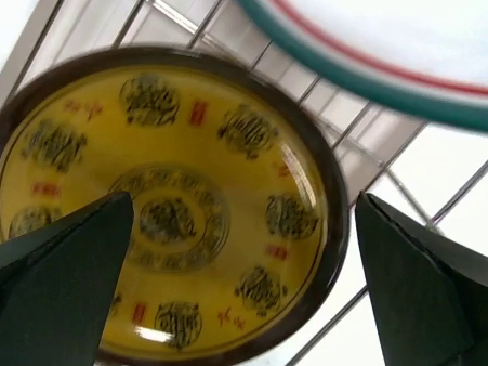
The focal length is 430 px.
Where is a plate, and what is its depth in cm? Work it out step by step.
Location: (231, 174)
Opposite edges: (33, 81), (302, 324)
Size in the image = sqrt((302 - 33)**2 + (324 - 81)**2) = 363 px
Real size ~ 15.0 cm
Distance = focal length * real size / size in the image = 430 * 15.0 / 363 = 17.8 cm
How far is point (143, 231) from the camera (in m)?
0.186
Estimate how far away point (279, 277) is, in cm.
18.9
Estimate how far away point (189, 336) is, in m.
0.196
